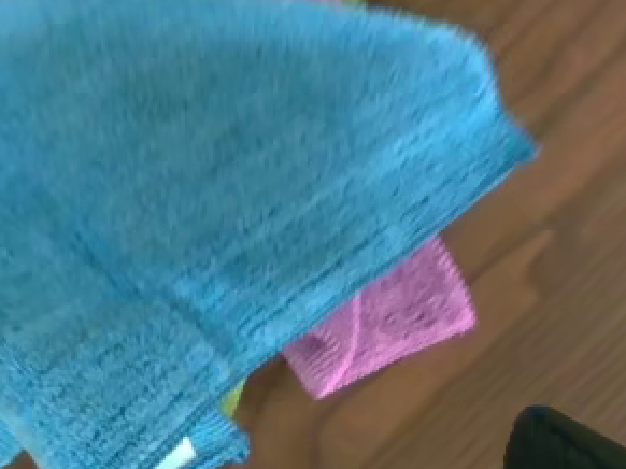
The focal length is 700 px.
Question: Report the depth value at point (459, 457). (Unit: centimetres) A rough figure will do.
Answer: It's 25 cm away.

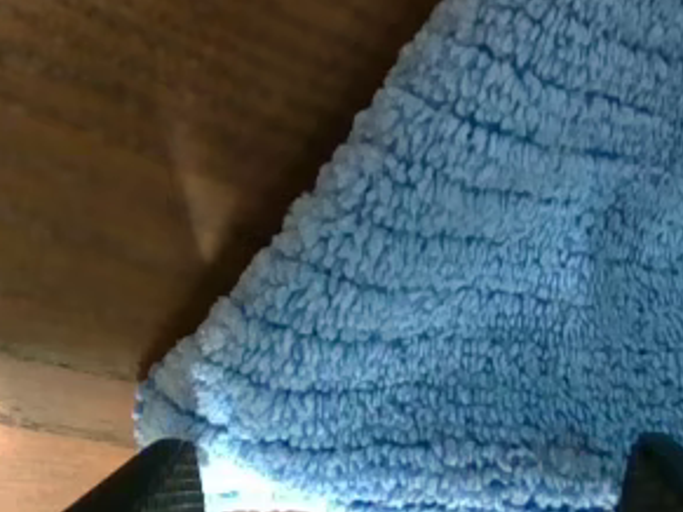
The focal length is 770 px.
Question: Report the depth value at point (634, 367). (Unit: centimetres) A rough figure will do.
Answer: It's 11 cm away.

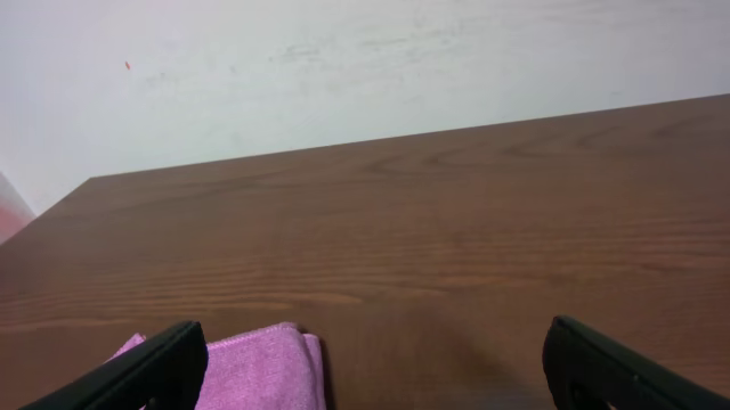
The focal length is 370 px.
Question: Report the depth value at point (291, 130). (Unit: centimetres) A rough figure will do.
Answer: It's 63 cm away.

